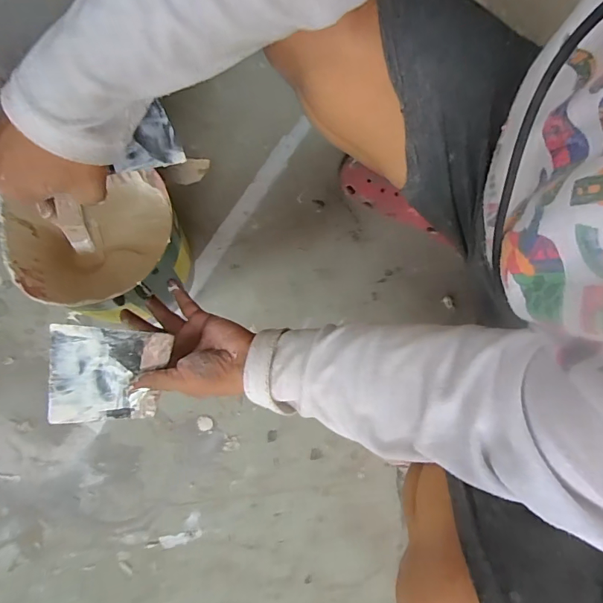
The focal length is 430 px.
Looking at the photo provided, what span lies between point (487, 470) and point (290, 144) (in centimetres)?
55.7

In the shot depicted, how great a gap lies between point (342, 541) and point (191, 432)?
0.255 meters

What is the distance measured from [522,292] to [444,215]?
194 mm

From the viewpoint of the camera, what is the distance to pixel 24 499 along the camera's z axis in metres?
0.562

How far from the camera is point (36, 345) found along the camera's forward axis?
60.2 cm

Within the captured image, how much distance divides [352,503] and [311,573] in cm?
10.6

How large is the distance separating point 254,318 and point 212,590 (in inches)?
14.29

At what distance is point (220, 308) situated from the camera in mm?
620

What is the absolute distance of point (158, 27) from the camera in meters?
0.264

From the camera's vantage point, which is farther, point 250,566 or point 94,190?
point 250,566

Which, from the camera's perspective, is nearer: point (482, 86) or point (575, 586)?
point (575, 586)

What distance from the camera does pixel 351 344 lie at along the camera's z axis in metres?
0.351

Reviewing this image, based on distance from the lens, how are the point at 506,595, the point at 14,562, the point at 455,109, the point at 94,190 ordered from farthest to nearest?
1. the point at 14,562
2. the point at 455,109
3. the point at 94,190
4. the point at 506,595

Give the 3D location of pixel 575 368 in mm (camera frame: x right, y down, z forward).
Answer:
(156, 38, 246)

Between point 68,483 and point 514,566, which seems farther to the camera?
point 68,483

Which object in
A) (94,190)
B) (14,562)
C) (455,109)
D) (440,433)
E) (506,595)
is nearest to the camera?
(506,595)

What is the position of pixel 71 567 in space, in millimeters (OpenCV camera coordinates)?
(-298, 344, 557)

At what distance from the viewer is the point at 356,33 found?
0.343 meters

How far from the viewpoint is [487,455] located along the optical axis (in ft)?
0.889

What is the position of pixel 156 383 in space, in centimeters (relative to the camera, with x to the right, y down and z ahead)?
(-13.6, 7.7, 40.5)

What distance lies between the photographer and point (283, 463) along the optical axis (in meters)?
0.601

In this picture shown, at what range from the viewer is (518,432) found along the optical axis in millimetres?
260

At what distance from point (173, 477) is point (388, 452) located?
0.367 meters
